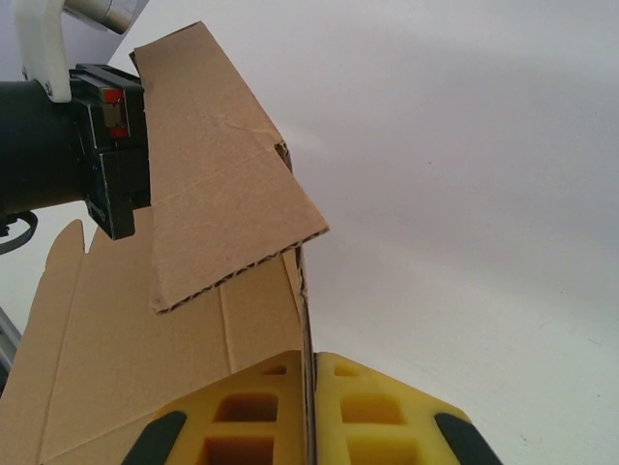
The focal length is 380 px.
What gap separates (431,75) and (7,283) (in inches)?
25.33

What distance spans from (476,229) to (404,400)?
0.895 ft

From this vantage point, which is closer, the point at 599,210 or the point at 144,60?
the point at 144,60

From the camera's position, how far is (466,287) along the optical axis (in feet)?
0.98

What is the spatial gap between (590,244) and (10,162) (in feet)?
1.17

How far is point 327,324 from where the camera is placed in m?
0.34

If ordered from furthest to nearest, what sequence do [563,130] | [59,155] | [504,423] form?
1. [563,130]
2. [504,423]
3. [59,155]

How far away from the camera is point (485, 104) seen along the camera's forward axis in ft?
1.13

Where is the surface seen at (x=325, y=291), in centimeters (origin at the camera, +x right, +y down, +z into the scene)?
(1.3, 5.4, 34.8)

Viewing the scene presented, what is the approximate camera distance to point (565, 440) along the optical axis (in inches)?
9.66

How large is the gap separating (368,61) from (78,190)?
0.34 m

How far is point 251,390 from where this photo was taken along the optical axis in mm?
72

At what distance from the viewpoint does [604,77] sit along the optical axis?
0.31m

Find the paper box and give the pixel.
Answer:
(164, 339)

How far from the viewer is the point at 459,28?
38.0 centimetres

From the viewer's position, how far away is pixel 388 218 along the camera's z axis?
346 millimetres

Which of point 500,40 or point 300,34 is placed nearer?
point 500,40

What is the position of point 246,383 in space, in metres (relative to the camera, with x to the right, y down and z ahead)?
(-0.013, 0.030, 0.075)
